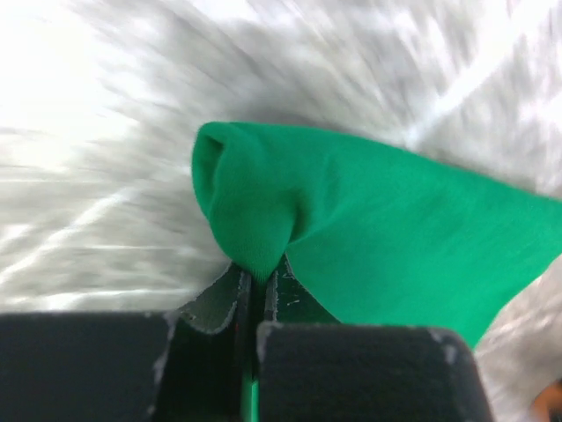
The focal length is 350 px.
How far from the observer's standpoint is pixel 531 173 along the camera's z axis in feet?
0.678

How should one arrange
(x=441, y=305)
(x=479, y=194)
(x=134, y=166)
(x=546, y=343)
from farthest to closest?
(x=546, y=343)
(x=441, y=305)
(x=479, y=194)
(x=134, y=166)

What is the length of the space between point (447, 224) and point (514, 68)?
8.5 cm

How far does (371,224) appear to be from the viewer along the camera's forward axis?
0.185m

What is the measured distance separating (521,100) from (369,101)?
8.8 cm

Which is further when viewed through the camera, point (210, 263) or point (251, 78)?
point (210, 263)

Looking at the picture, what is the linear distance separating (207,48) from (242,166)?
0.149 ft

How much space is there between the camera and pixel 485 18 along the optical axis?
0.489 ft

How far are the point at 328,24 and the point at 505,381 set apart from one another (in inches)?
15.95

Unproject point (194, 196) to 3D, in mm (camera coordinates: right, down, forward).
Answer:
(-40, -6, 158)

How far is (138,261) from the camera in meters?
0.168

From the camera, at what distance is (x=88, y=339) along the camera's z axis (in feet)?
0.105

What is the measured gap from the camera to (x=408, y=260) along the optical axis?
0.689 feet

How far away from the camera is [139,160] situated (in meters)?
0.143

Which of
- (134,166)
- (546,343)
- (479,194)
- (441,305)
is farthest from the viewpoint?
(546,343)

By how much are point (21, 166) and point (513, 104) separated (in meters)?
0.228

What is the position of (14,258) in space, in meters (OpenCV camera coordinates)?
(-0.119, 0.021, 0.151)

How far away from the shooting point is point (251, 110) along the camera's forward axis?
144 mm

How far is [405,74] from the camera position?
0.153 m

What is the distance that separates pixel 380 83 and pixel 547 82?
0.095 meters

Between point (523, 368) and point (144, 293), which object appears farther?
point (523, 368)

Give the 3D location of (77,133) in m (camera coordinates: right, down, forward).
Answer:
(-0.078, -0.030, 0.131)

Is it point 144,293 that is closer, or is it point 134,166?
point 134,166
